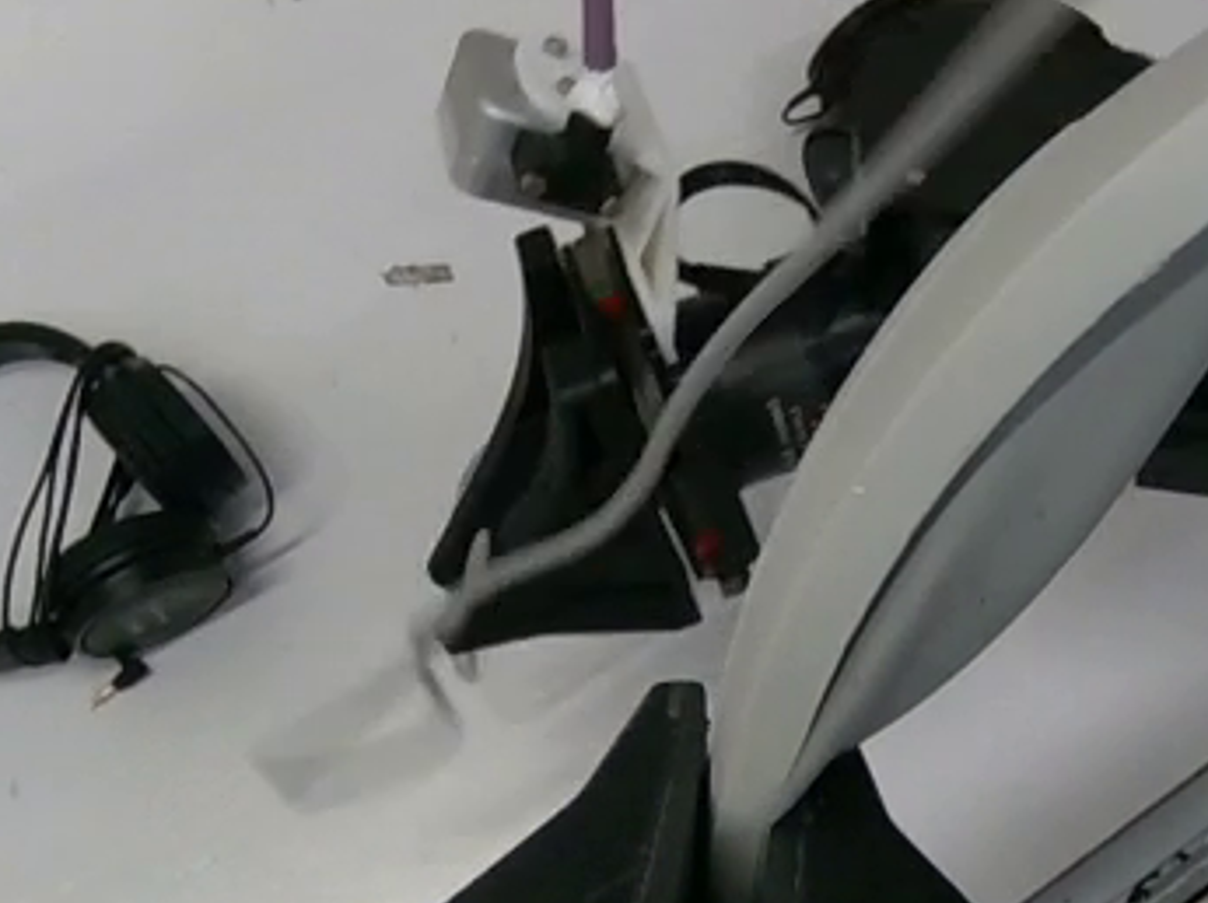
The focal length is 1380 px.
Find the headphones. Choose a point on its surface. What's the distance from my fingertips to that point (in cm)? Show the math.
Where the fingertips would meet: at (753, 723), depth ≈ 14.9 cm
Headphones: at (145, 575), depth ≈ 52.5 cm
Forward = object depth − fingertip depth = 52.5 − 14.9 = 37.6 cm
Right of the fingertips ≈ -24.9 cm
Down from the fingertips ≈ -1.4 cm
Straight-line distance = √(forward² + right² + down²) = √(37.6² + (-24.9)² + (-1.4)²) = 45.1 cm
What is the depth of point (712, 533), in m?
0.384
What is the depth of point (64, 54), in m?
0.649
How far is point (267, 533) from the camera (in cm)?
59.3
